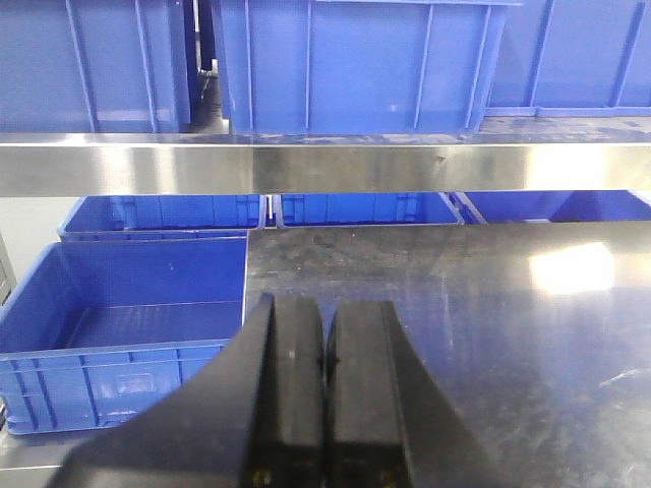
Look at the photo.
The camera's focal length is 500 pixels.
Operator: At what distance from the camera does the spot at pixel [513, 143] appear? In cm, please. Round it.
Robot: 57
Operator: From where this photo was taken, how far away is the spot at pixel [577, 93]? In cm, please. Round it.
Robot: 72
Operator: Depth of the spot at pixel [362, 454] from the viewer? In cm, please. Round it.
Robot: 7
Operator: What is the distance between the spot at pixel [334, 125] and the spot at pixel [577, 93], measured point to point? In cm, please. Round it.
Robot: 38
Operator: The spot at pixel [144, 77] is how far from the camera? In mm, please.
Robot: 546
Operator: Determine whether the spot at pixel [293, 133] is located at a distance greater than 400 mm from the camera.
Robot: Yes
